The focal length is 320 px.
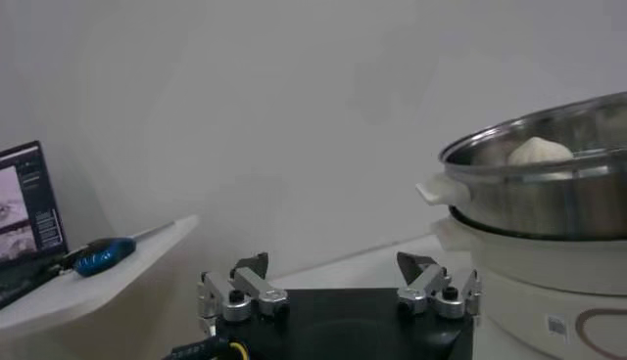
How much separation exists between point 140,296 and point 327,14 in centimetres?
77.3

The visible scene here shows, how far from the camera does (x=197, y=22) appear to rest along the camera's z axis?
0.658 metres

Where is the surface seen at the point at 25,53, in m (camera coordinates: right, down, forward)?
(-0.618, -0.284, 0.690)

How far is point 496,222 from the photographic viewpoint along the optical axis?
0.321 m

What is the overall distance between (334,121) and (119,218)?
543mm

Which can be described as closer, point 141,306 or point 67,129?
point 67,129

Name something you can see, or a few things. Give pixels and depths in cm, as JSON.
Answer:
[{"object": "steamer", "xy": [549, 202], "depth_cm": 27.2}, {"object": "baozi", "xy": [539, 152], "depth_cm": 41.2}]

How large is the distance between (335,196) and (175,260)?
40.7cm

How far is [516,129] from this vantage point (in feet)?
1.569

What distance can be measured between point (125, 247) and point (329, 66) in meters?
0.493

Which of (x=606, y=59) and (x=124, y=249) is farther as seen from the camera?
(x=606, y=59)

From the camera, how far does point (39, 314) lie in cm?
34.1

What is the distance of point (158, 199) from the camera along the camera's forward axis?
0.732 m

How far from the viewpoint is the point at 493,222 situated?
1.061 ft

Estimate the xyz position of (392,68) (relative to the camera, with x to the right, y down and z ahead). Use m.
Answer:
(0.160, -0.236, 0.654)

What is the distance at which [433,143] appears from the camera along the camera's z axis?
677 mm

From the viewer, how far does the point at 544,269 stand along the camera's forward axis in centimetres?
29.4
